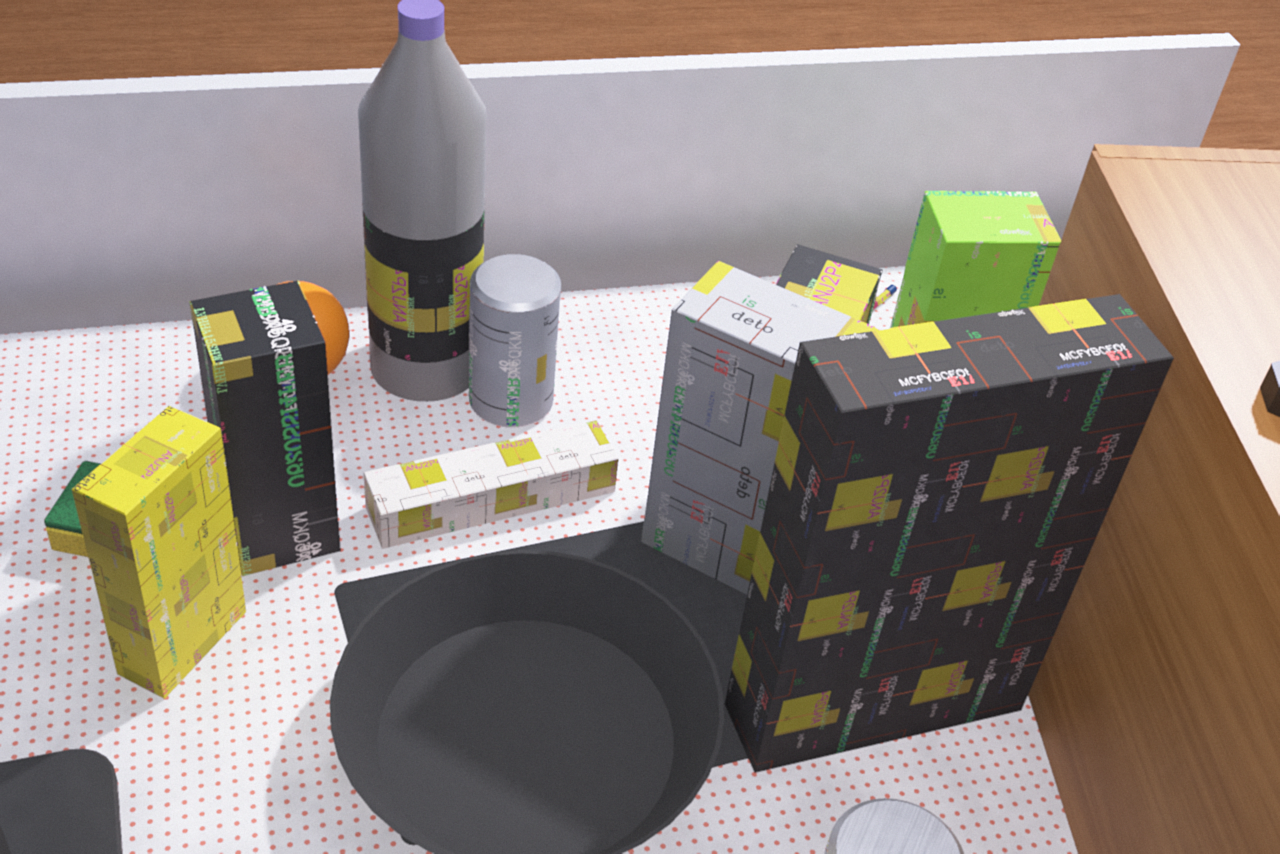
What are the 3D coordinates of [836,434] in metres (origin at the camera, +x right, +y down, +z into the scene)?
(0.097, 0.004, 0.750)

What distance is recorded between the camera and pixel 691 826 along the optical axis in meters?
0.922

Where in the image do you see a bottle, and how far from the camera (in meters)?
[421, 209], 1.051 meters

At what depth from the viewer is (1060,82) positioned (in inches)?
52.11

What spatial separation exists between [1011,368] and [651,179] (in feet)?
1.904

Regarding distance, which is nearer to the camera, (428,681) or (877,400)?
(877,400)

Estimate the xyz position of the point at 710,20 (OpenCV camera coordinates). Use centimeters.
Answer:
(13.5, -78.1, 291.2)

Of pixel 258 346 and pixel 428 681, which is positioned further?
pixel 428 681

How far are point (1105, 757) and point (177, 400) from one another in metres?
0.711

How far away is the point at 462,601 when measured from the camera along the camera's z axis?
3.297ft

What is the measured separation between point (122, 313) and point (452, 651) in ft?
1.566

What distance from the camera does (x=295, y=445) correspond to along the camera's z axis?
0.972 meters

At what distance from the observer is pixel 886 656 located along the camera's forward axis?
2.974 ft

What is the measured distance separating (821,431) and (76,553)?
549 mm

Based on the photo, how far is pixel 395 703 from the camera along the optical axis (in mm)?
963

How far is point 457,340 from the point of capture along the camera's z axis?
1.145 meters

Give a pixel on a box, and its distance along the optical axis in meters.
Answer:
(271, 421), 0.950 meters

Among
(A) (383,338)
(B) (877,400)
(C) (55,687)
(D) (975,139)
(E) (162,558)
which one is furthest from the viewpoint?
(D) (975,139)

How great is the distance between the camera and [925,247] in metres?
1.158
